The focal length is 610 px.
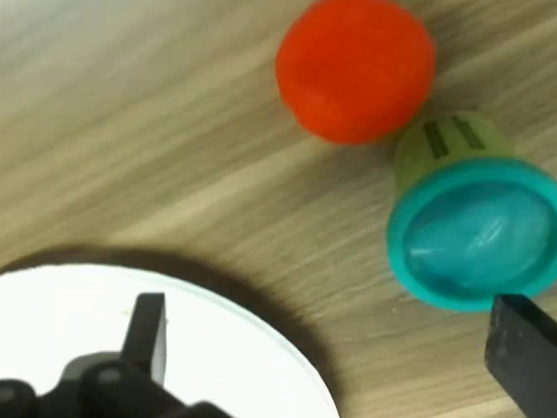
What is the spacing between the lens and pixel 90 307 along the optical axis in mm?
275

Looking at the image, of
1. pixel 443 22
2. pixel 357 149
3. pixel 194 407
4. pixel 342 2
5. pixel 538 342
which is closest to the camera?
pixel 194 407

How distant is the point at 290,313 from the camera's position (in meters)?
0.273

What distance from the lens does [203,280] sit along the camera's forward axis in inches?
10.46

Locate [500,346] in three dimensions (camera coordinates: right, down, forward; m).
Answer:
(0.056, 0.035, 0.159)

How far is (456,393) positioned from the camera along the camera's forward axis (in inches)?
11.56

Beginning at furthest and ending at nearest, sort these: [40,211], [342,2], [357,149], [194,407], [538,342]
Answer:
[40,211] → [357,149] → [342,2] → [538,342] → [194,407]

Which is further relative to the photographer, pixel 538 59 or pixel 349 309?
pixel 349 309

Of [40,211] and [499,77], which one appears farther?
[40,211]

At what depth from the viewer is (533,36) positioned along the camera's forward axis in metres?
0.204

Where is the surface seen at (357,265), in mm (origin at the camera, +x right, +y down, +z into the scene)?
(33, 24, 257)

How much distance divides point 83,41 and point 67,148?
0.146ft

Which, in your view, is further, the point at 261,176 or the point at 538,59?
the point at 261,176

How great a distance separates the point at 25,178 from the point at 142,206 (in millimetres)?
50

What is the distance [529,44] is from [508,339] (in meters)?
0.101

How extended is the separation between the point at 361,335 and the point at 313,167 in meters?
0.089

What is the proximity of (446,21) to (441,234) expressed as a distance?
0.070m

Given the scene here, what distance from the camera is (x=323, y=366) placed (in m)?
0.290

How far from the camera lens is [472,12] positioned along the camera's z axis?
0.200 meters

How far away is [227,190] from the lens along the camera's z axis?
9.45 inches

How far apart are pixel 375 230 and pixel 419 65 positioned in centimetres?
8.3

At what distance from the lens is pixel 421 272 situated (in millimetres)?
194

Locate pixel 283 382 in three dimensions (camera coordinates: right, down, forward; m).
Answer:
(0.002, 0.079, 0.275)
